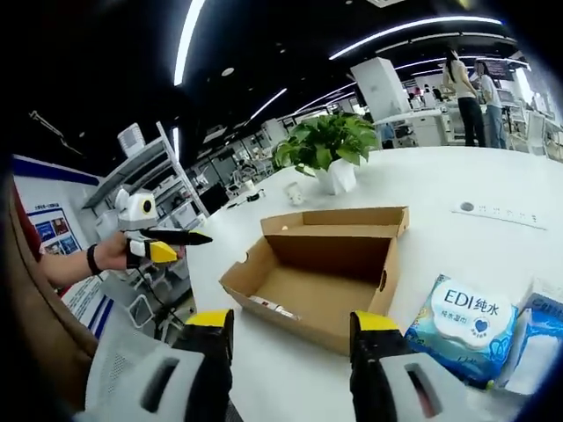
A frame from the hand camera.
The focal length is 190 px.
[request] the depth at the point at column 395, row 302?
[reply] 23.2 cm
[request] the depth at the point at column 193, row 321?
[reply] 8.2 cm
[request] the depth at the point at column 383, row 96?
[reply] 359.1 cm
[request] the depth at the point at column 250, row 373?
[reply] 22.2 cm
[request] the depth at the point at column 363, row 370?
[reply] 4.8 cm
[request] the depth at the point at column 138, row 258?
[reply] 22.8 cm
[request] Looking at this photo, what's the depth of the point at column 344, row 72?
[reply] 395.6 cm
